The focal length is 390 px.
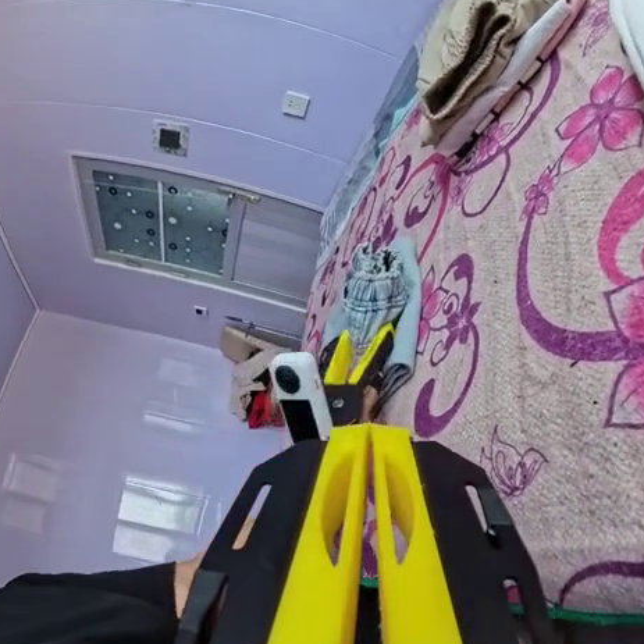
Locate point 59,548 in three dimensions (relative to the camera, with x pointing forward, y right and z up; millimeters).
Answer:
(2002, -1816, -1340)

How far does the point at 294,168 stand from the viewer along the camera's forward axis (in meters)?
1.737

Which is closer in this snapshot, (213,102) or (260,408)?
(213,102)

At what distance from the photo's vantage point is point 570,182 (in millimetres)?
263

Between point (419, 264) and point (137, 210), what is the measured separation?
1.958m

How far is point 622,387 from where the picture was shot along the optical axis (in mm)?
166

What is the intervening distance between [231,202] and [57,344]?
192.9 centimetres

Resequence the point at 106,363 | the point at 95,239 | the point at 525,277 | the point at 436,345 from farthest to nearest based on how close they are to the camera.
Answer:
the point at 106,363 → the point at 95,239 → the point at 436,345 → the point at 525,277

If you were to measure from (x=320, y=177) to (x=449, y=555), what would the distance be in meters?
1.826

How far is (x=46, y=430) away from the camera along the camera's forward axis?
239.9cm

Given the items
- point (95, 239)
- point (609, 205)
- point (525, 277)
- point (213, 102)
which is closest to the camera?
point (609, 205)

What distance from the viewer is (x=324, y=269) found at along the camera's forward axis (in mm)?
1354

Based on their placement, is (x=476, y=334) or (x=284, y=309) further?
(x=284, y=309)

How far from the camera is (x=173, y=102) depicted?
1.512 m

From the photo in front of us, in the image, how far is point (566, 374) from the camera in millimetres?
209

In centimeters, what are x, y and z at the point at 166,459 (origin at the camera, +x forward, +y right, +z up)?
(252.3, -111.0, -89.7)

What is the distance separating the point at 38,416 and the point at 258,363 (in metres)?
1.691

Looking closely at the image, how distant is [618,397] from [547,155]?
244 mm

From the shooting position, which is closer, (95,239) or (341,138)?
(341,138)

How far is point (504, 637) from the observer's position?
0.046 m

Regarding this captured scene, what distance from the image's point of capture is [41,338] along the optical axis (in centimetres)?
274.9

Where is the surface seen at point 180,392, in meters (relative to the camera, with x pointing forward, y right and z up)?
(2.810, -1.059, -0.481)

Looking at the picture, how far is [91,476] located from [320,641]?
2.929 meters
